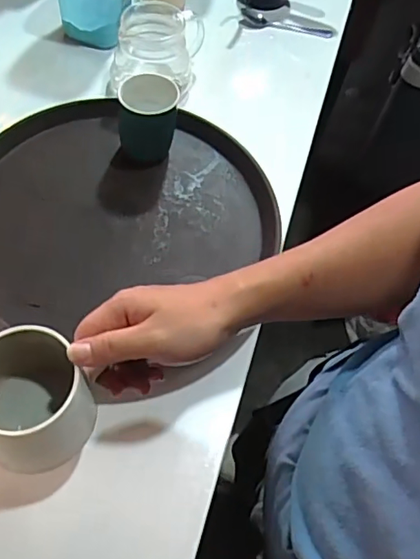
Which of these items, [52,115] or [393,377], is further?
[52,115]

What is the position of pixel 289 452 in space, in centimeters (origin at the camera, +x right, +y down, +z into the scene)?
(6.1, 13.6, 42.8)

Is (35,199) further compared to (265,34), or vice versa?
(265,34)

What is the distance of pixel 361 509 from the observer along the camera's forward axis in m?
0.308

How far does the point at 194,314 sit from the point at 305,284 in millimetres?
88

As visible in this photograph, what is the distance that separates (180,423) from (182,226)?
20.4 centimetres

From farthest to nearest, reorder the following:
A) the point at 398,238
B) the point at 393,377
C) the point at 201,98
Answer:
the point at 201,98 > the point at 398,238 > the point at 393,377

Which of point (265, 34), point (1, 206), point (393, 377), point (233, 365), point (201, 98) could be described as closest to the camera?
point (393, 377)

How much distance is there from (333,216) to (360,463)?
89.4 centimetres

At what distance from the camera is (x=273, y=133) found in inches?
40.80

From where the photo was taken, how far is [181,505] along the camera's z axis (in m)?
0.433

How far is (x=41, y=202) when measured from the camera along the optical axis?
0.553 meters

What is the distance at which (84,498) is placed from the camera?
42.3 cm

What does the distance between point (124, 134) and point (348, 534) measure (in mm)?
450

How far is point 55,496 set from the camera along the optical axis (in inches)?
16.44

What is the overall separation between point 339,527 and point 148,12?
0.578 meters

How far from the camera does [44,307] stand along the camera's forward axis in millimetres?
489

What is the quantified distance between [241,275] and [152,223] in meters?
0.196

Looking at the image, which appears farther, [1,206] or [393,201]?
[1,206]

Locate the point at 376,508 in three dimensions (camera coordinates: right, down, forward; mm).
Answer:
(88, 122, 298)

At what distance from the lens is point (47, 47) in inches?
26.99

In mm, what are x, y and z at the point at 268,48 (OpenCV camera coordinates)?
(91, -366, 804)

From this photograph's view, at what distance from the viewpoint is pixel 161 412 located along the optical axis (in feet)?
1.505
